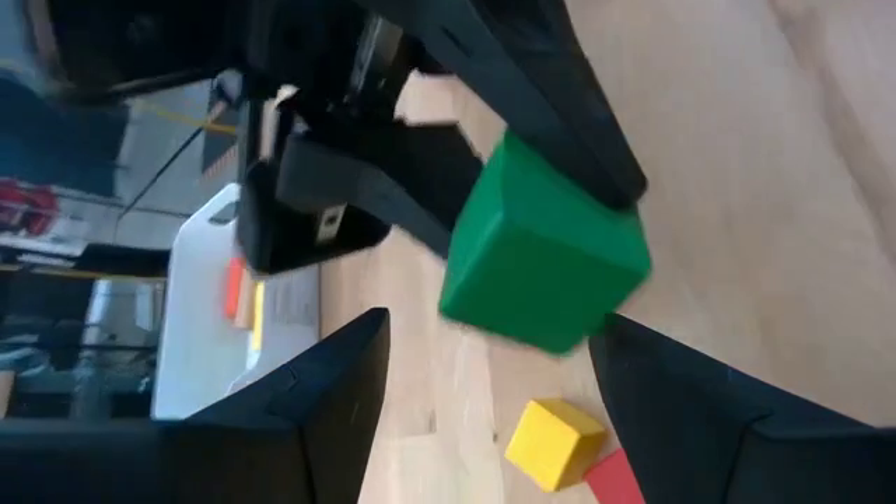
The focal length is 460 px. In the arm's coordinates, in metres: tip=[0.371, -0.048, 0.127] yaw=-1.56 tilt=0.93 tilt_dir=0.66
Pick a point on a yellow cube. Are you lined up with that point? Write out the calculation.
Yellow cube: pixel (557, 440)
Where the gripper would land if lowered vertically: (493, 335)
Gap right in the picture ≈ -0.042 m, after correcting for the viewing angle (in raw pixels, the point is right of the landing spot)
Gap up in the picture ≈ -0.028 m
Picture right, in the arm's axes = (cos(yaw), sin(yaw)) = (cos(-1.56), sin(-1.56)) = (0.011, -1.000)
Picture up, in the arm's axes = (-sin(yaw), cos(yaw)) = (1.000, 0.011)
Move = gap right × picture right + gap up × picture up = -0.042 × (0.011, -1.000) + (-0.028) × (1.000, 0.011) = (-0.028, 0.042) m
Goal = tip + move = (0.371, -0.048) + (-0.028, 0.042) = (0.343, -0.006) m
Distance to move = √((-0.028)² + 0.042²) = 0.050 m
Lined up (within 0.02 m)? 0.050 ≥ 0.02, so no
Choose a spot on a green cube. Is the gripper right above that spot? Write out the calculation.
Green cube: pixel (549, 256)
Where the gripper would land if lowered vertically: (493, 335)
Gap right in the picture ≈ 0.028 m
Gap up in the picture ≈ 0.008 m
Picture right, in the arm's axes = (cos(yaw), sin(yaw)) = (cos(-1.56), sin(-1.56)) = (0.011, -1.000)
Picture up, in the arm's axes = (-sin(yaw), cos(yaw)) = (1.000, 0.011)
Move = gap right × picture right + gap up × picture up = 0.028 × (0.011, -1.000) + 0.008 × (1.000, 0.011) = (0.008, -0.028) m
Goal = tip + move = (0.371, -0.048) + (0.008, -0.028) = (0.379, -0.076) m
Distance to move = √(0.008² + (-0.028)²) = 0.029 m
Lined up (within 0.02 m)? 0.029 ≥ 0.02, so no
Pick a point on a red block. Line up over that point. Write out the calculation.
Red block: pixel (611, 480)
Where the gripper would land if lowered vertically: (493, 335)
Gap right in the picture ≈ -0.022 m, after correcting for the viewing angle (in raw pixels, the point is right of the landing spot)
Gap up in the picture ≈ -0.044 m
Picture right, in the arm's axes = (cos(yaw), sin(yaw)) = (cos(-1.56), sin(-1.56)) = (0.011, -1.000)
Picture up, in the arm's axes = (-sin(yaw), cos(yaw)) = (1.000, 0.011)
Move = gap right × picture right + gap up × picture up = -0.022 × (0.011, -1.000) + (-0.044) × (1.000, 0.011) = (-0.044, 0.022) m
Goal = tip + move = (0.371, -0.048) + (-0.044, 0.022) = (0.327, -0.026) m
Distance to move = √((-0.044)² + 0.022²) = 0.049 m
Lined up already (within 0.02 m)? 0.049 ≥ 0.02, so no
